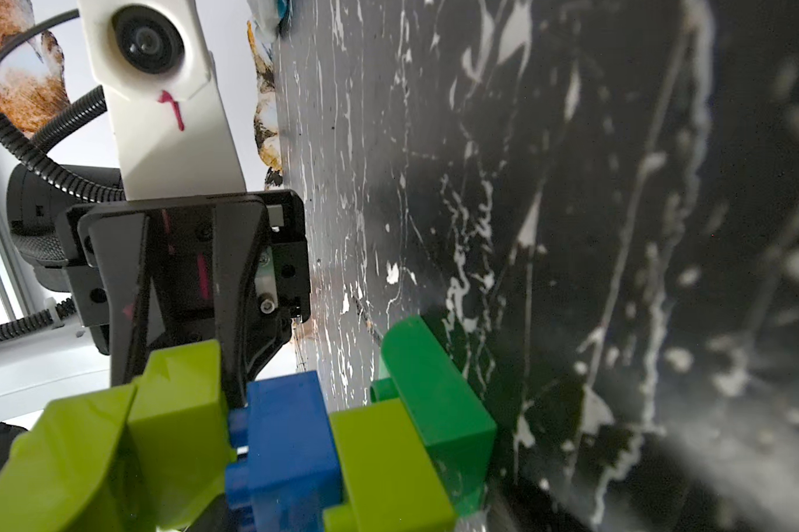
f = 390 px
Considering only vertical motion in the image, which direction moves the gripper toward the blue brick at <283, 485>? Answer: up
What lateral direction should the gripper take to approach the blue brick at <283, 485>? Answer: left
